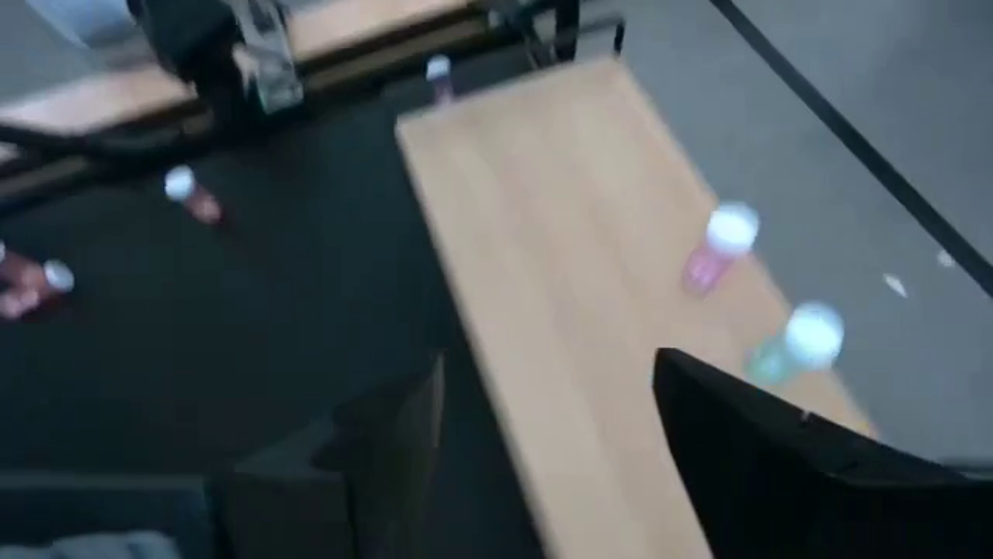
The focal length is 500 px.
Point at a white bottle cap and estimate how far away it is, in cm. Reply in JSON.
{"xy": [815, 326], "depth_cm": 25.7}
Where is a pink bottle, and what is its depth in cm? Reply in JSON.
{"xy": [733, 225], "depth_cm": 28.3}
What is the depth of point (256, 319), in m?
0.504
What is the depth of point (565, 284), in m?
0.339
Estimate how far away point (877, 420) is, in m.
1.227
